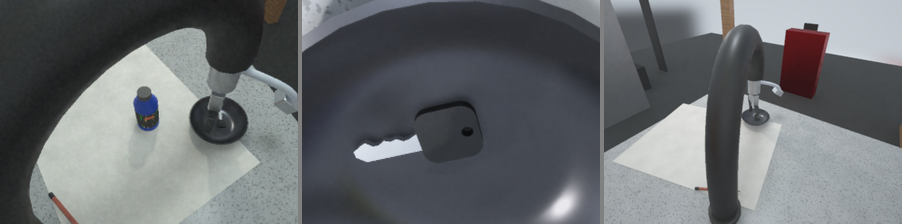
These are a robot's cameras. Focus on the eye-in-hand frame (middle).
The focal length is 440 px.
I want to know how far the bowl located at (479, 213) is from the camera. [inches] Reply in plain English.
The bowl located at (479, 213) lies at roughly 6.7 in from the camera.
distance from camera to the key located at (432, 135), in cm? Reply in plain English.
The estimated depth of the key located at (432, 135) from the camera is 14.7 cm.
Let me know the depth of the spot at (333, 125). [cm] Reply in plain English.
The spot at (333, 125) sits 14.5 cm from the camera.
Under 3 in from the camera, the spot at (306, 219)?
No.
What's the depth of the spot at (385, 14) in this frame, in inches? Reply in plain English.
The range from the camera to the spot at (385, 14) is 4.2 in.
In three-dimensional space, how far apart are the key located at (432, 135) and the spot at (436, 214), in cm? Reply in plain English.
The key located at (432, 135) and the spot at (436, 214) are 4.0 cm apart.
